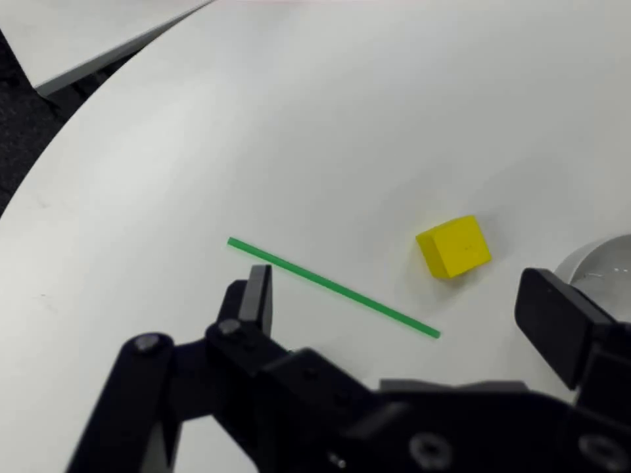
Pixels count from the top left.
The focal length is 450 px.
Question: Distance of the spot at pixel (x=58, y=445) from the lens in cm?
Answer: The camera sees the spot at pixel (x=58, y=445) at a depth of 45.7 cm.

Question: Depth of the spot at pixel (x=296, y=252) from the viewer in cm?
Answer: In this image, the depth of the spot at pixel (x=296, y=252) is roughly 48.8 cm.

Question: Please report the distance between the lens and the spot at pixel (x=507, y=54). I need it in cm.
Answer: The spot at pixel (x=507, y=54) has a depth from the camera of 52.1 cm.

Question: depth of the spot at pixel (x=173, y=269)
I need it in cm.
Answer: Relative to the camera, the spot at pixel (x=173, y=269) sits at a depth of 47.6 cm.

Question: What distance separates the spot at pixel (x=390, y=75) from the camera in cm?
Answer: As far as I can tell, the spot at pixel (x=390, y=75) is 50.8 cm from the camera.

